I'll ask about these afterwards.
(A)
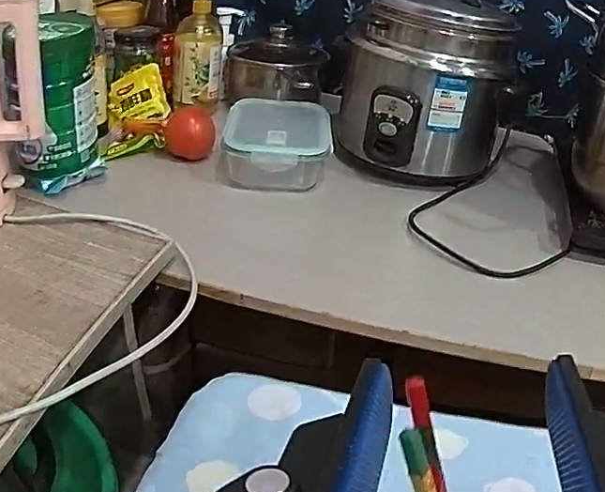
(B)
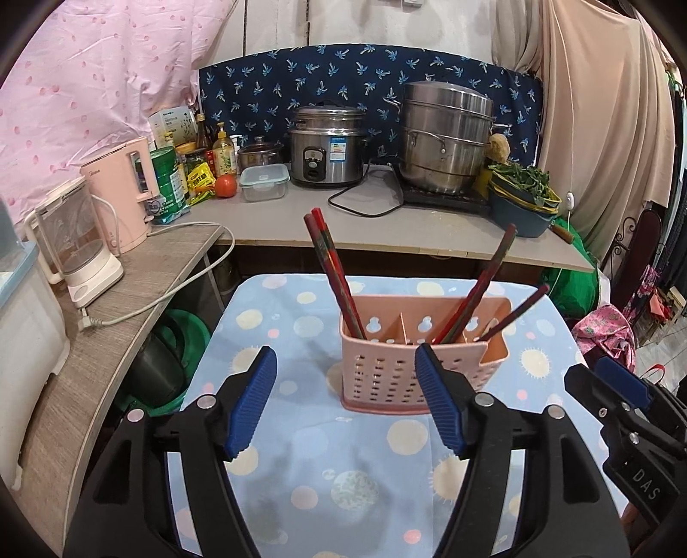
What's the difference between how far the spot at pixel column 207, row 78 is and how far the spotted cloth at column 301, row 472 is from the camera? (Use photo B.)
52 centimetres
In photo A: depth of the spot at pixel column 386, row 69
73 centimetres
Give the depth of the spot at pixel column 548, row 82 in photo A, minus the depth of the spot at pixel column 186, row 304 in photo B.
29 centimetres
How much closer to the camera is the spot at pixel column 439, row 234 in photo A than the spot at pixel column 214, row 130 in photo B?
22 centimetres
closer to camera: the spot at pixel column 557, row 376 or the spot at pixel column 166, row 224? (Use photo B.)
the spot at pixel column 557, row 376
